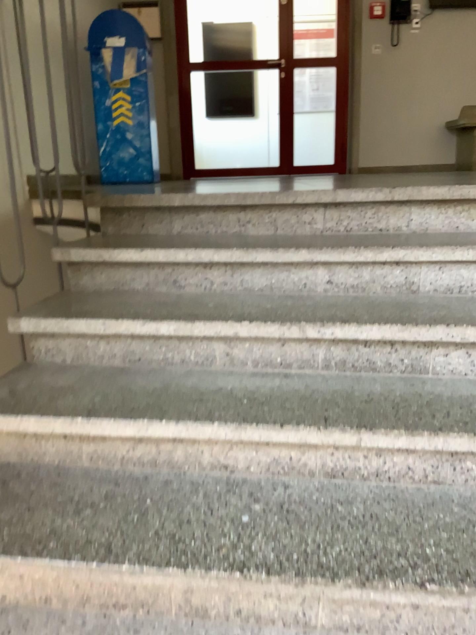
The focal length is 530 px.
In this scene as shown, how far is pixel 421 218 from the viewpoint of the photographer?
1882mm

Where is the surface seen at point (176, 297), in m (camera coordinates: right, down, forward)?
(-0.21, -0.04, 1.79)

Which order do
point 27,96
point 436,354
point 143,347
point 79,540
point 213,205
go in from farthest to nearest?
point 27,96 → point 213,205 → point 143,347 → point 436,354 → point 79,540

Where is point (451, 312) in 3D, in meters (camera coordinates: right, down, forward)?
(0.64, 0.01, 1.59)

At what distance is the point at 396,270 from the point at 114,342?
0.94 m

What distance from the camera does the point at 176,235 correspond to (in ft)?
6.38

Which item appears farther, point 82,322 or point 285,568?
point 82,322

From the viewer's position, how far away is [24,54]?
9.48 feet

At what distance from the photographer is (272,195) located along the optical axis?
207cm

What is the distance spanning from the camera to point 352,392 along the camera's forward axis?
1429 mm

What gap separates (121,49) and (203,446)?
3.00 m

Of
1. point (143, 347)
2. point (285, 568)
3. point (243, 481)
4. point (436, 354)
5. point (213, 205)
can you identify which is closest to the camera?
point (285, 568)

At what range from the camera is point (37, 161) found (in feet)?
9.84

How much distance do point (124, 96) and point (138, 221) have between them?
70.9 inches

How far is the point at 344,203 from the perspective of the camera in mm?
1983

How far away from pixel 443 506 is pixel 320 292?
2.48 feet

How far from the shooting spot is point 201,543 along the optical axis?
1.12 metres

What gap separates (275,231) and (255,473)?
0.89 m

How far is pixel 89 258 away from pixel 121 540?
108 centimetres

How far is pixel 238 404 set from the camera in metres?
1.39

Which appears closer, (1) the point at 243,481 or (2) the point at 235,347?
(1) the point at 243,481

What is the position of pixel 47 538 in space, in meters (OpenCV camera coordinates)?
(-0.41, 0.49, 1.15)

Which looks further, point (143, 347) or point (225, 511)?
point (143, 347)
